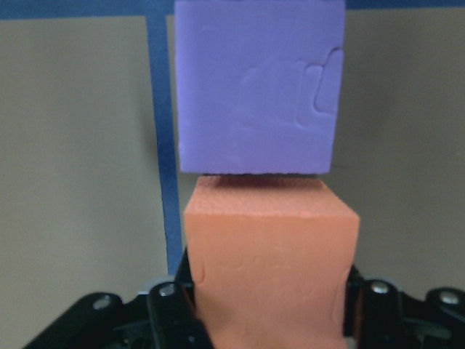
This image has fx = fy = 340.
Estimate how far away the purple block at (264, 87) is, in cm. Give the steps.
Real size ~ 5.7 cm
Endpoints: (176, 87), (340, 87)
Apparent size = 340 - 176 = 164 px
Distance from the camera = focal length * real size / apparent size = 340 * 5.7 / 164 = 11.8 cm
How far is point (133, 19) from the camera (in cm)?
16.7
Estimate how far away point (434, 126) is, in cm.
18.2
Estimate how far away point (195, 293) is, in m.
0.11
